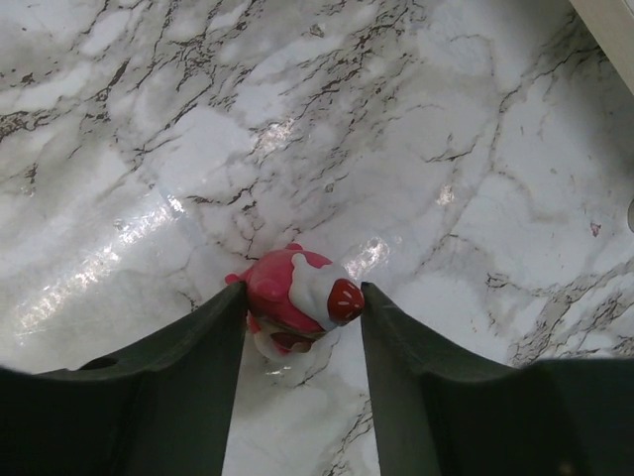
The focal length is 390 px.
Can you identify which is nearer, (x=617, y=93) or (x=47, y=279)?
(x=47, y=279)

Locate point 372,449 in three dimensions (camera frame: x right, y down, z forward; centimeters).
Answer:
(2.7, 10.4, 19.4)

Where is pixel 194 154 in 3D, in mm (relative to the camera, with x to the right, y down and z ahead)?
(-53, -38, 165)

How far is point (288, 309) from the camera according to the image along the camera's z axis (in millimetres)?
128

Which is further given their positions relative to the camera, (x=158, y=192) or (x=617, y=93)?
(x=617, y=93)

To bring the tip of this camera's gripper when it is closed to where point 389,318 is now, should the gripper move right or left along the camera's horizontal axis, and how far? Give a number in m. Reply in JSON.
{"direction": "right", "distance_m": 0.025}

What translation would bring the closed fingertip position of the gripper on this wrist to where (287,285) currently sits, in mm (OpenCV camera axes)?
(-4, -5, -21)

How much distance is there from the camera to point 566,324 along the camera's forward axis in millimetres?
216

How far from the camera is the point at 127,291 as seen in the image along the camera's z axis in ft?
0.532

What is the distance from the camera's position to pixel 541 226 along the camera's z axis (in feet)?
0.681

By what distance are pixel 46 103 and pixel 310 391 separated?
0.543 ft

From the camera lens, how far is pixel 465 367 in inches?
2.79

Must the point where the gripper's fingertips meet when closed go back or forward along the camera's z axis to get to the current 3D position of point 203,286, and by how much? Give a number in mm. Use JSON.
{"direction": "forward", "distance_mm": 20}

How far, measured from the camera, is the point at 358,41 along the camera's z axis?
17.8 cm

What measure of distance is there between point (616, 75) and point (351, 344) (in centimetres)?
20.7

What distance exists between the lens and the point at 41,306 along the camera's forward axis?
0.508 feet

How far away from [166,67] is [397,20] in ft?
0.353

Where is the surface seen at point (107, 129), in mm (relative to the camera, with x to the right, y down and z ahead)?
(-86, -46, 156)

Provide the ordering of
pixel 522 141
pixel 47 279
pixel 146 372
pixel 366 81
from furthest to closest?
pixel 522 141, pixel 366 81, pixel 47 279, pixel 146 372

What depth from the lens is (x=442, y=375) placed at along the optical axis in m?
0.063

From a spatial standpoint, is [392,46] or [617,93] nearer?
[392,46]

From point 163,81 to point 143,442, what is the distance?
0.473 feet

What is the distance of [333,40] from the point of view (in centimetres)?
17.5

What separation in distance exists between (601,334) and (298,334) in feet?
0.634

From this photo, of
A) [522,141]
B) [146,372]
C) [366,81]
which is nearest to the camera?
[146,372]

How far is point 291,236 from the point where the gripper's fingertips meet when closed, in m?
0.036

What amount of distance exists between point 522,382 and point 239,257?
14.6cm
